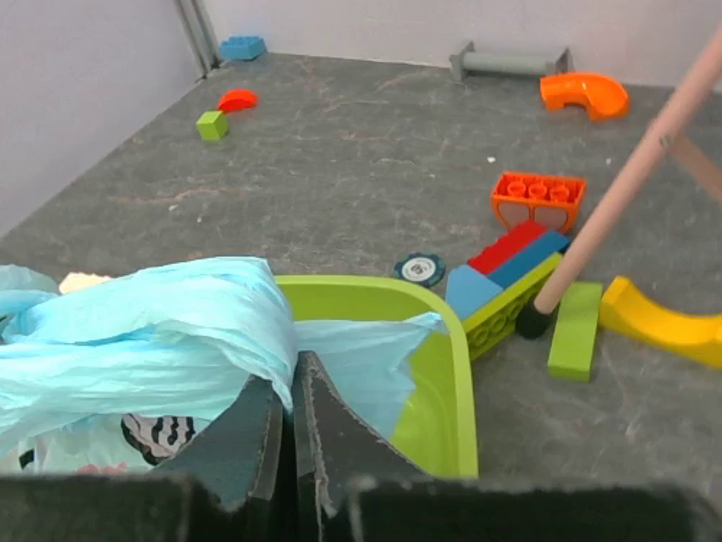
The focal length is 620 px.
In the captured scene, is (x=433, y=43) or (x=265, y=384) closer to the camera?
(x=265, y=384)

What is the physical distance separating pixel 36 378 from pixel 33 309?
0.092ft

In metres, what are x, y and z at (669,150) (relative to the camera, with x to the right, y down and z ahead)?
(0.161, -0.063, 0.346)

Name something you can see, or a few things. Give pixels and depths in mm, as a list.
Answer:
- bag (94, 335): 157 mm

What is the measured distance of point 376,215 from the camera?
56.6cm

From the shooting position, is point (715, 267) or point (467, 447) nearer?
point (467, 447)

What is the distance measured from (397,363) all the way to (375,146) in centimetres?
50.1

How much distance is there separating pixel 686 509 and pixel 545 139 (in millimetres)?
598

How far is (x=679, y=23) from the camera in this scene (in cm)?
58.1

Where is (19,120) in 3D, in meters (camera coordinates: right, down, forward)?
(-0.425, -0.188, 0.739)

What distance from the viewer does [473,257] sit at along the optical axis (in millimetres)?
503

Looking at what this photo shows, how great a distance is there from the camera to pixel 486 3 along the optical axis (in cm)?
66.6

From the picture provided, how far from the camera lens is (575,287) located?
442mm

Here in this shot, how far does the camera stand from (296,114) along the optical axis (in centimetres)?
73.5

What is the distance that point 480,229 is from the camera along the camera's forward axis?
52.4 cm

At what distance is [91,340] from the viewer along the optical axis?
158 millimetres

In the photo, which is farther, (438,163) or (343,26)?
(343,26)

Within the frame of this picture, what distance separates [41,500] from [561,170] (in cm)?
56.8
